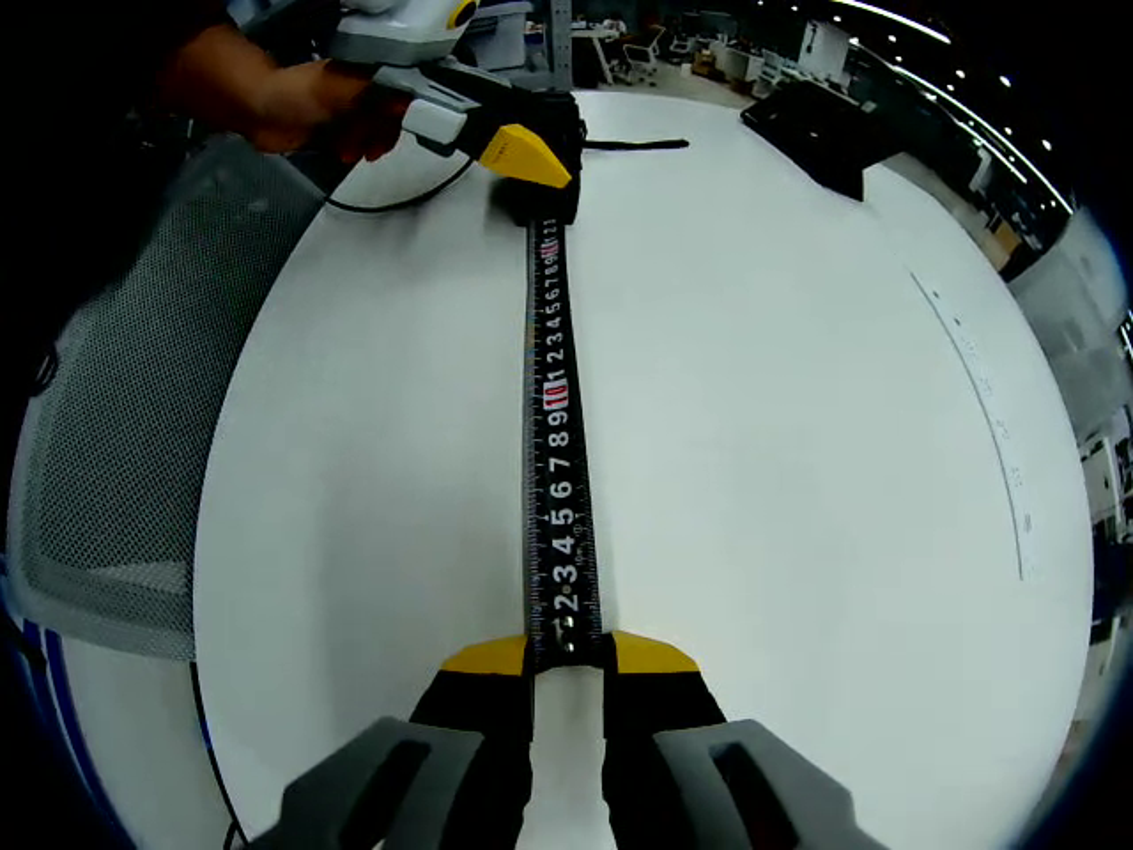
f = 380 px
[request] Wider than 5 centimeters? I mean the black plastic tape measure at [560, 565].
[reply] no
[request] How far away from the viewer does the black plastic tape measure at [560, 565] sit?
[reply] Maybe 0.117 meters.
